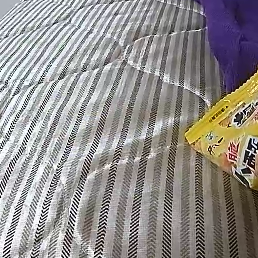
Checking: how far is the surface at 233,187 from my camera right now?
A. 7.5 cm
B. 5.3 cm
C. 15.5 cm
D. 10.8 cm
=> C.
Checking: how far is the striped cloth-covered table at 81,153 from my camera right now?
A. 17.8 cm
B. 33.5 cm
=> A.
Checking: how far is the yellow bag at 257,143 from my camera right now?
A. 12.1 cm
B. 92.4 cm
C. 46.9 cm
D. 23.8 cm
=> A.
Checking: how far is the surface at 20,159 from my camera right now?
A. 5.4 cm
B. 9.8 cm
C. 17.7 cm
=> C.
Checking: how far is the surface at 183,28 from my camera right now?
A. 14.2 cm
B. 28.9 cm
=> B.
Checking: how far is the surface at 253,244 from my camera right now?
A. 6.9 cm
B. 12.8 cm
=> B.
